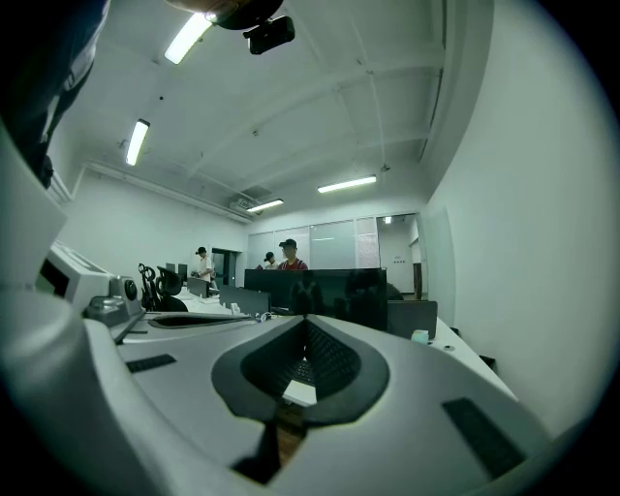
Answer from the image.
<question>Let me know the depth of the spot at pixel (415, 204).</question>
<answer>Close to 102.6 inches.</answer>
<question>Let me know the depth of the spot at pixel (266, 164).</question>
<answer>Close to 117.0 inches.</answer>
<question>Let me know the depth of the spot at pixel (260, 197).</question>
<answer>Close to 171.0 inches.</answer>
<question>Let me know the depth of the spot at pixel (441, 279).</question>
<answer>Close to 75.8 inches.</answer>
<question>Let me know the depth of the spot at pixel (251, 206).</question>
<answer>Close to 146.7 inches.</answer>
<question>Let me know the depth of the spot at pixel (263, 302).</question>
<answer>Close to 47.3 inches.</answer>
